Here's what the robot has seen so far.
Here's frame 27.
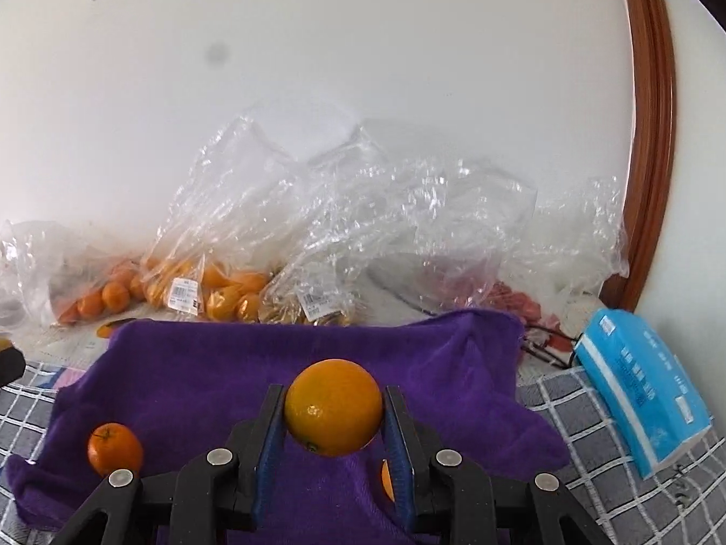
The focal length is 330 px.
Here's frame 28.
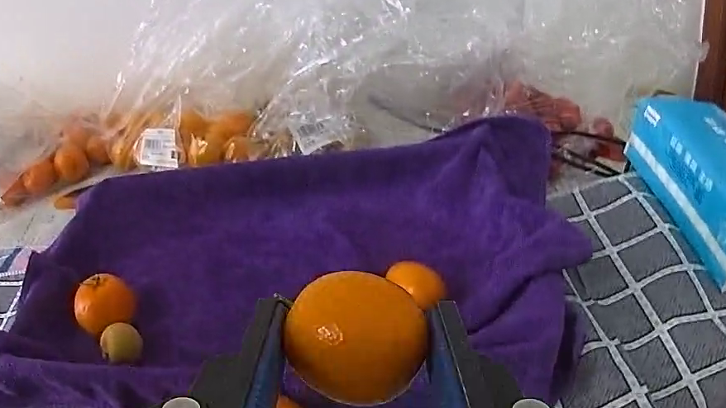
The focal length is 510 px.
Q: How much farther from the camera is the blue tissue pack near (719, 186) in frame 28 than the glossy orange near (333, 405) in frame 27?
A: 162 millimetres.
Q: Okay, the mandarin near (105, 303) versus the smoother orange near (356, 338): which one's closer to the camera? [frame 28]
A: The smoother orange.
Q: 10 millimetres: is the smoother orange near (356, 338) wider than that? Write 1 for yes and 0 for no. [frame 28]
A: 1
